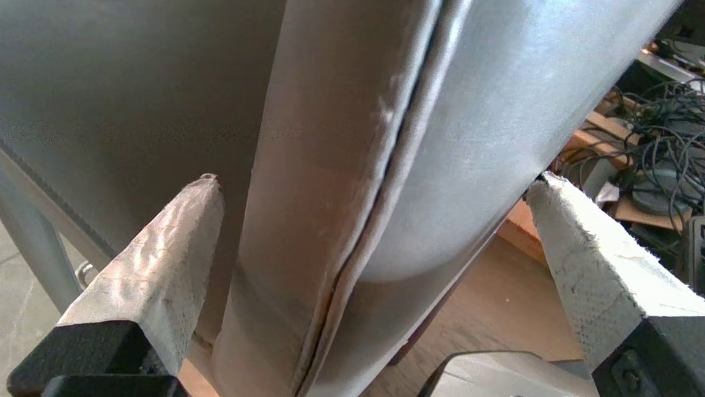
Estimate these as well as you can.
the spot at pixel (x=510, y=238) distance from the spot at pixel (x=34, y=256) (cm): 97
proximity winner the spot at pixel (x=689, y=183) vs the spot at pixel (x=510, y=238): spot at pixel (x=689, y=183)
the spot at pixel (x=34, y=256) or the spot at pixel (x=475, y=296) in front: spot at pixel (x=34, y=256)
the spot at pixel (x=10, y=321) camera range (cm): 65
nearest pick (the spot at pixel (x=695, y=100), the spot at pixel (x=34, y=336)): spot at pixel (x=34, y=336)
